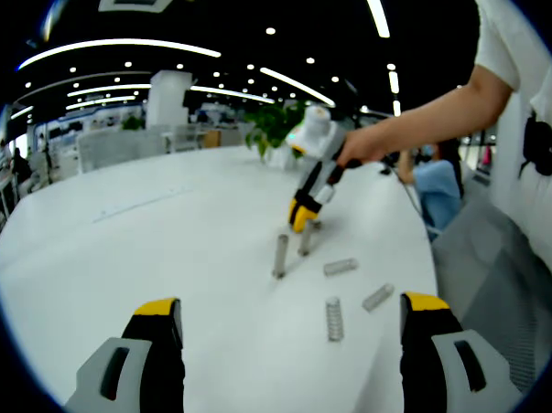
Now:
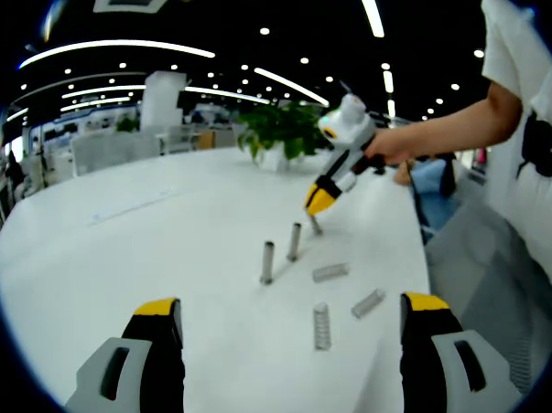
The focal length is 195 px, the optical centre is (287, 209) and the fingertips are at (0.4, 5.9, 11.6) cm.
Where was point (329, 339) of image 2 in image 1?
[341, 330]
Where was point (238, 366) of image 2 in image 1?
[247, 361]
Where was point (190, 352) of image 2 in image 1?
[194, 350]
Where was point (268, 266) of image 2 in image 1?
[281, 259]
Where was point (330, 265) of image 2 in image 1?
[340, 260]
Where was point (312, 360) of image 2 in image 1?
[324, 352]
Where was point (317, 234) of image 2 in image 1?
[327, 230]
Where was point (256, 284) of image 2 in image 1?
[267, 278]
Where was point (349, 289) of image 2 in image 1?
[358, 283]
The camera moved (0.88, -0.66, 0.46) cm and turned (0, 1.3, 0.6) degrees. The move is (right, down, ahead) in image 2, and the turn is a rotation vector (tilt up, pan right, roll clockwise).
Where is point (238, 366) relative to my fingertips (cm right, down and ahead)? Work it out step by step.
Match in image 1: (247, 361)
Lens distortion: too large to triangulate
Depth ~ 12.3 cm
Right of the camera ~ -4.2 cm
Down from the camera ~ 13.7 cm
From the fingertips = (right, down, depth) - fingertips = (-4.2, 13.7, 12.3) - (0.4, 5.9, 11.6) = (-4.6, 7.8, 0.7) cm
Between the fingers? no
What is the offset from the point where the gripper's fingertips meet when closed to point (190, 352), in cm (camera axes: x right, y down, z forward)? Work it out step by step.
Match in image 1: (194, 350)
Lens distortion: too large to triangulate
Depth ~ 12.4 cm
Right of the camera ~ -8.8 cm
Down from the camera ~ 13.0 cm
From the fingertips = (right, down, depth) - fingertips = (-8.8, 13.0, 12.4) - (0.4, 5.9, 11.6) = (-9.2, 7.1, 0.8) cm
Between the fingers? no
